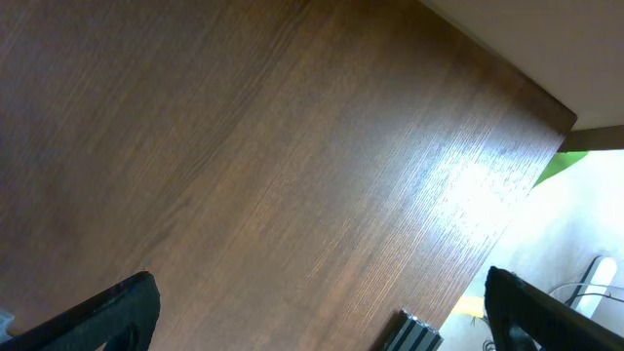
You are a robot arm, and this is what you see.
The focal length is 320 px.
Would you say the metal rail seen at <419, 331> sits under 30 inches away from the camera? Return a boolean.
True
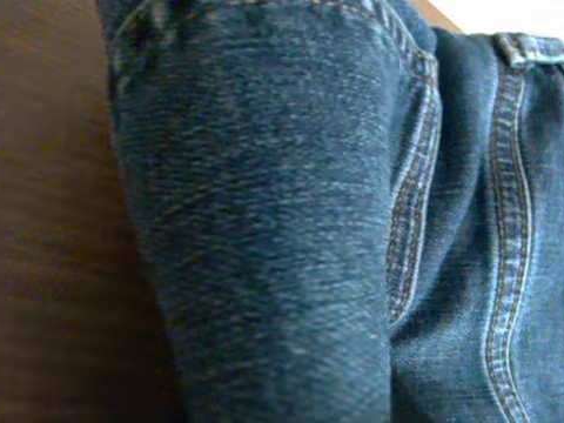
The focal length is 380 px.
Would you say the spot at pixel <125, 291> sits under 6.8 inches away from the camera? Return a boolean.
True
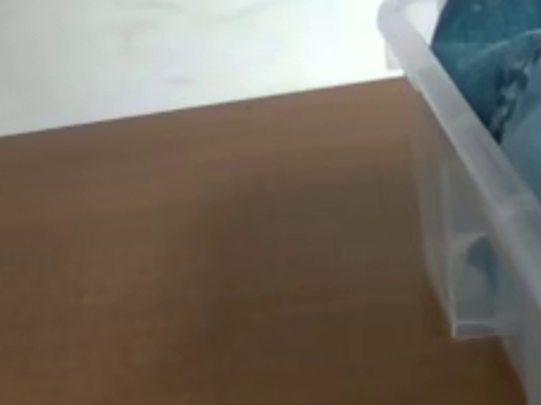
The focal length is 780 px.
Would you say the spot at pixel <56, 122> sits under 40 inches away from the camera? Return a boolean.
True
